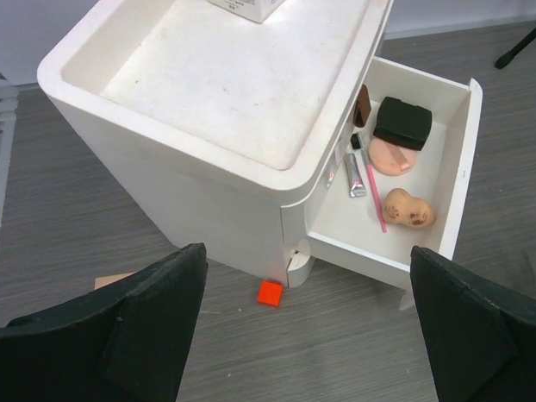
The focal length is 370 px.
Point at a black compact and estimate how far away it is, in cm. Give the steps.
Pixel: (403, 119)
Endpoints: (377, 115), (429, 133)
Apparent size = sqrt((429 - 377)**2 + (133 - 115)**2) = 55 px
Real size ~ 6.4 cm
Depth = focal length * real size / apparent size = 370 * 6.4 / 55 = 43.1 cm
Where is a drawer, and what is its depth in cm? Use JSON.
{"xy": [390, 78], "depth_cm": 44.9}
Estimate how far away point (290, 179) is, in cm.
24.6
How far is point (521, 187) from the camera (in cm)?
54.1
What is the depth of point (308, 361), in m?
0.428
